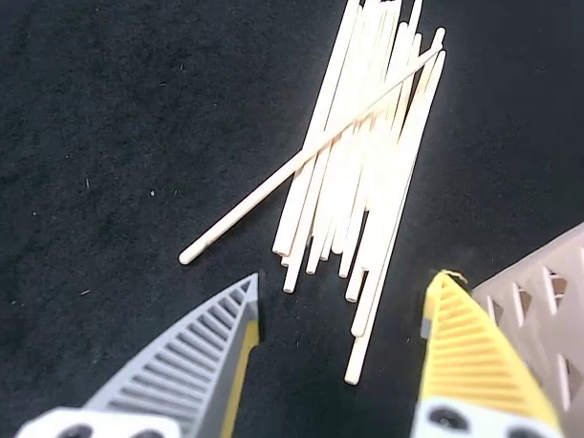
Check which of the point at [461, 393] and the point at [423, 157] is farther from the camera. the point at [423, 157]
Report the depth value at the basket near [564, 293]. 12.7cm
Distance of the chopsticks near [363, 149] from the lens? 23.0cm
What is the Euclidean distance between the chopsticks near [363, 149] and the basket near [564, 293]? 12.6cm
